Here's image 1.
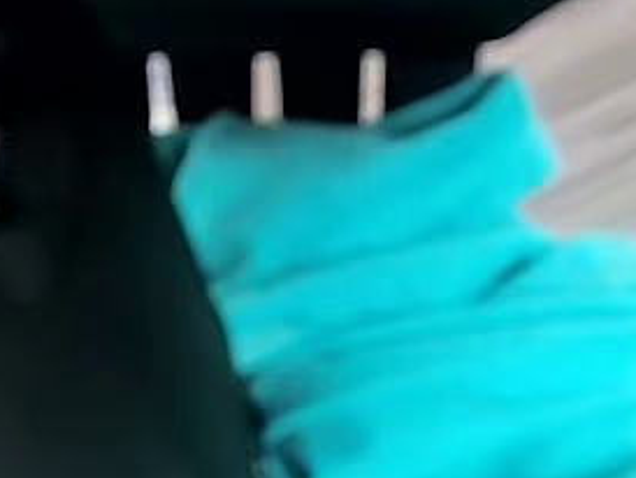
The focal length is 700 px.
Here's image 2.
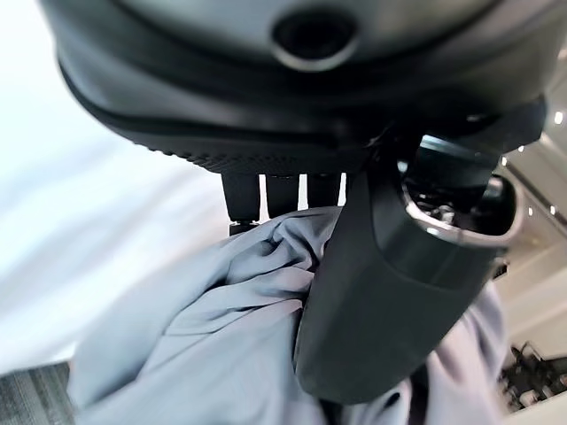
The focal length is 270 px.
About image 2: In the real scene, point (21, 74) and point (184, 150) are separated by 154 mm, point to point.
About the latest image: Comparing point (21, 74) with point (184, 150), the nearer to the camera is point (184, 150).
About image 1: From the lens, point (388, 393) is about 99 mm away.
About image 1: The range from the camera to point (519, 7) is 68 mm.
